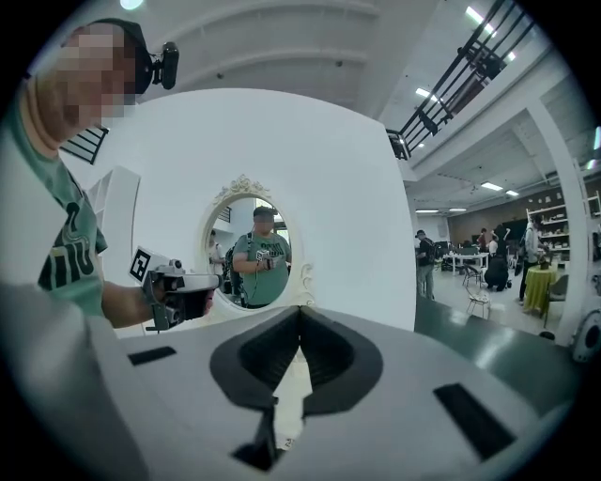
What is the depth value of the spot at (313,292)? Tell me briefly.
Roughly 61.5 cm.
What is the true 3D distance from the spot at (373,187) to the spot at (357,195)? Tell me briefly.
Straight line: 11.7 cm.
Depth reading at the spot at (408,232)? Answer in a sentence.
Its depth is about 67.6 cm.
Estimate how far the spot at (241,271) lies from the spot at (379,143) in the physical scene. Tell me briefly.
Roughly 111.0 cm.
